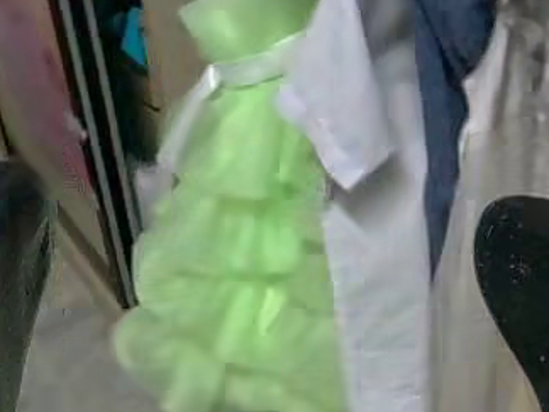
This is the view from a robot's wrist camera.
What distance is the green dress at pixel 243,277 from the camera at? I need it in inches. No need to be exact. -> About 31 in
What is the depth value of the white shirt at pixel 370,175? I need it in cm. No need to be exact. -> About 62 cm
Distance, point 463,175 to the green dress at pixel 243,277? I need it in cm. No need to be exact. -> About 31 cm
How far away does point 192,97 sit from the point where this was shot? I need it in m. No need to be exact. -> About 0.81 m
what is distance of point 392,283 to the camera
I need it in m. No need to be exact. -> About 0.63 m
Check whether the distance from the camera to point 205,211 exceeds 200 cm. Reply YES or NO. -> NO
